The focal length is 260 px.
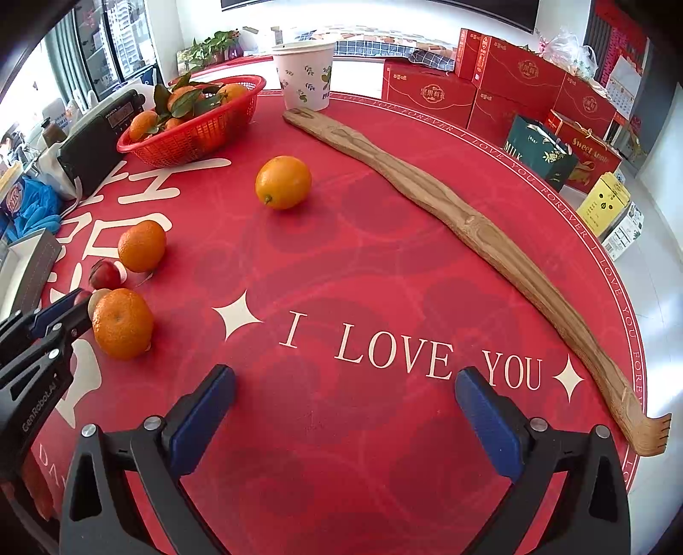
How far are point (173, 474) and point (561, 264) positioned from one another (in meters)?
0.239

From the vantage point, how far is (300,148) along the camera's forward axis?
201 millimetres

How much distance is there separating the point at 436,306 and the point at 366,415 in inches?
2.53

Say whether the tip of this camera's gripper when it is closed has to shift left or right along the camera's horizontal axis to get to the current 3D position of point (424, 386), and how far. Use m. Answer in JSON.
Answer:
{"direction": "right", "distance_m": 0.035}

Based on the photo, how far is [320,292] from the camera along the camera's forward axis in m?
0.133

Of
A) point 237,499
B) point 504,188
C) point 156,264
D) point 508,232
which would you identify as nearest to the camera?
point 237,499

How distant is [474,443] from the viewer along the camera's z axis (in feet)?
0.312

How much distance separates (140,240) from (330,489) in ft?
0.538

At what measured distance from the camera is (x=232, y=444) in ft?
0.315

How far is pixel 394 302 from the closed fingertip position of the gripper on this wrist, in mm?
40

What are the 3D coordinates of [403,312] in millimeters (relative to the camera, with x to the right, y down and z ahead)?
(29, 10, 128)

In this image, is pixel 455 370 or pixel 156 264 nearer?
pixel 455 370

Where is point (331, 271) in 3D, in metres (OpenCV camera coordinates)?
(-0.007, -0.011, 0.139)

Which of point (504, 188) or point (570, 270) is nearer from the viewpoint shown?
point (570, 270)

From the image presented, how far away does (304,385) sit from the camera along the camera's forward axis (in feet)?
0.363

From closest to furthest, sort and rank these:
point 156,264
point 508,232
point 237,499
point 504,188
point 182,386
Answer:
point 237,499 < point 182,386 < point 156,264 < point 508,232 < point 504,188

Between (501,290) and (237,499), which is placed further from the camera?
(501,290)

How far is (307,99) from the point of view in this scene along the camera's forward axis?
0.227 metres

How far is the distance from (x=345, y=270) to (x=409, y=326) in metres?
0.044

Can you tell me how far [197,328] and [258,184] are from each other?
0.297 feet

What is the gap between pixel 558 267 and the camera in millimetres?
143

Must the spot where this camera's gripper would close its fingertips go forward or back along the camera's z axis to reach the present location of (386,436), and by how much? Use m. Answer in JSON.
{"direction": "back", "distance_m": 0.030}

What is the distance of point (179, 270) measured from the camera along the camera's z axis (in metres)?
0.141

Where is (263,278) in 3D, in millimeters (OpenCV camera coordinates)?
(-43, -8, 137)

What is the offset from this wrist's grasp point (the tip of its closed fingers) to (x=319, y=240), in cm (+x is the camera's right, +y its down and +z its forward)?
(-1.5, -6.6, 2.0)

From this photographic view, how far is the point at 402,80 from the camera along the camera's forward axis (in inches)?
33.57
